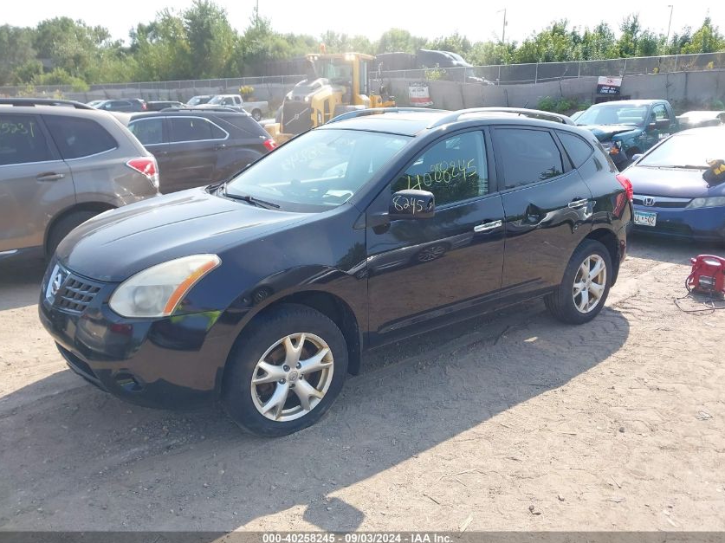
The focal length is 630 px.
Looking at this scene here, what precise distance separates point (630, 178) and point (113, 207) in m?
6.59

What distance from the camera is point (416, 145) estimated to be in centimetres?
412

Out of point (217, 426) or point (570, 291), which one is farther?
point (570, 291)

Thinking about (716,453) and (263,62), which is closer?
(716,453)

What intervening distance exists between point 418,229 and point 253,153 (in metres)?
6.62

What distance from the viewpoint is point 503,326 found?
5.35 m

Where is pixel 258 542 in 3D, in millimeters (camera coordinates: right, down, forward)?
(-457, 1191, 2761)

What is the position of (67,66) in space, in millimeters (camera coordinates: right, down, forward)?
(-32389, -22578, 69174)

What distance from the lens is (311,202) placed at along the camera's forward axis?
13.0 feet

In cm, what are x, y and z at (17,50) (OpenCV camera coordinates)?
(-3867, -2478, 7054)

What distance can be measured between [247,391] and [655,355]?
10.5 feet

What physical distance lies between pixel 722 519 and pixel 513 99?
2707 centimetres

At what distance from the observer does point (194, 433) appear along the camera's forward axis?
3624 mm

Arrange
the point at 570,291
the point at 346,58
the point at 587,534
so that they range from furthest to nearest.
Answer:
the point at 346,58 > the point at 570,291 > the point at 587,534

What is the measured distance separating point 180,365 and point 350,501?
42.4 inches

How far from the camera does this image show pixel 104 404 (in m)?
3.89

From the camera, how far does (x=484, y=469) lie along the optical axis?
334 centimetres

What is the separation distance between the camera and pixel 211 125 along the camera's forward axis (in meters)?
9.91

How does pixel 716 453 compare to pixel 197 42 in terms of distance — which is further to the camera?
pixel 197 42

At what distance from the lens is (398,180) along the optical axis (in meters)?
3.96

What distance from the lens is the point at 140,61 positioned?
57.7 m

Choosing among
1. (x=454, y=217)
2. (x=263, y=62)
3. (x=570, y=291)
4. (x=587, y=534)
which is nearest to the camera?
(x=587, y=534)

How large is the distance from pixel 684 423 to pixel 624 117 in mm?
11035
